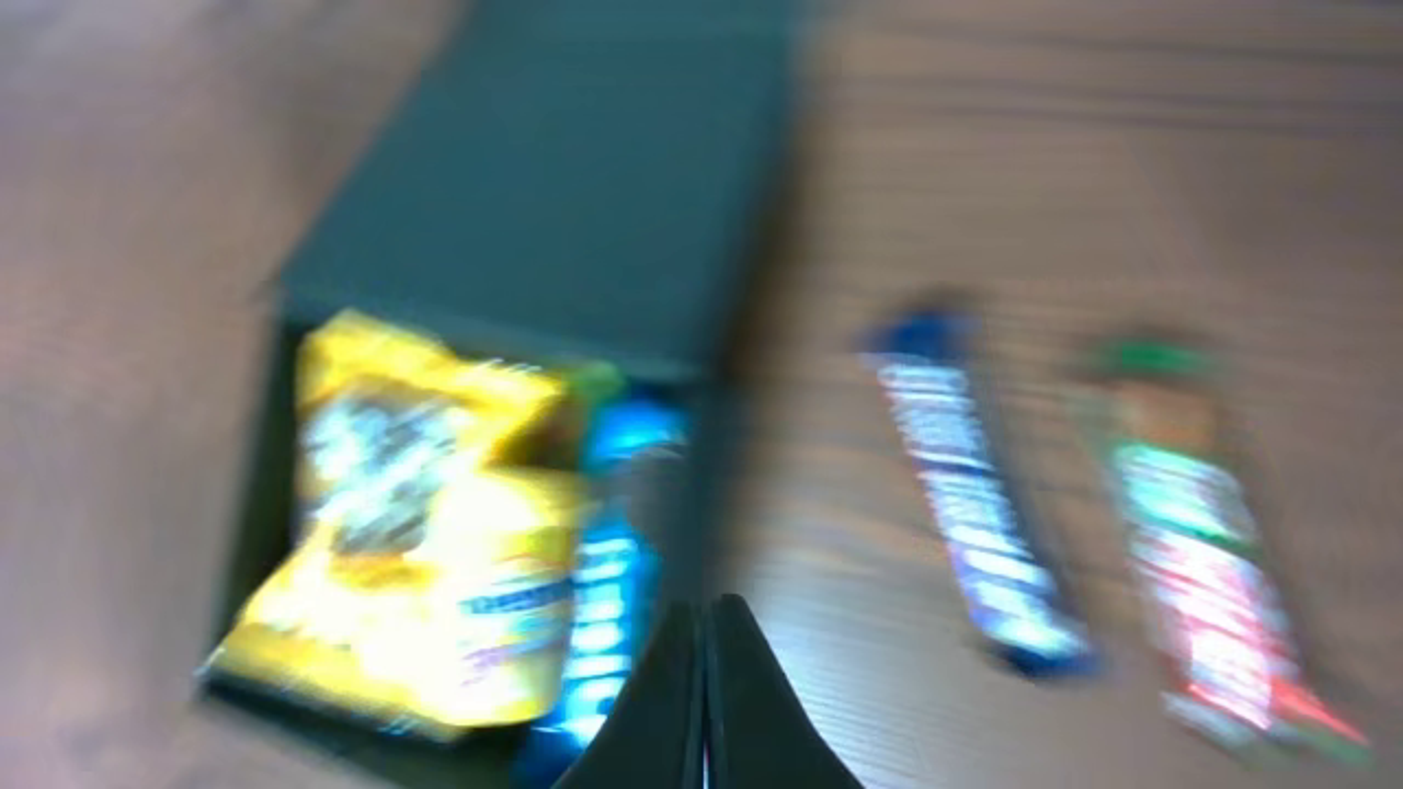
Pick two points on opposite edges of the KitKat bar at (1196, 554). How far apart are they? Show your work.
Physical size ≈ 15.0 cm
Edges: (1109, 343), (1275, 744)
Apparent size = √((1275 - 1109)² + (744 - 343)²) = 434 px
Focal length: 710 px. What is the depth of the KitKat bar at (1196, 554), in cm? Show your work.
Distance from the camera = focal length · physical size / apparent size = 710 · 15.0 / 434 = 24.5 cm
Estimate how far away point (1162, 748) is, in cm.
25.8
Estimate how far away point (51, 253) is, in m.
0.481
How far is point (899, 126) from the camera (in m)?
0.301
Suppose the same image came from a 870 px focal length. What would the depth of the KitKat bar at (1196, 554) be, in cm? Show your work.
Distance from the camera = focal length · physical size / apparent size = 870 · 15.0 / 434 = 30.1 cm
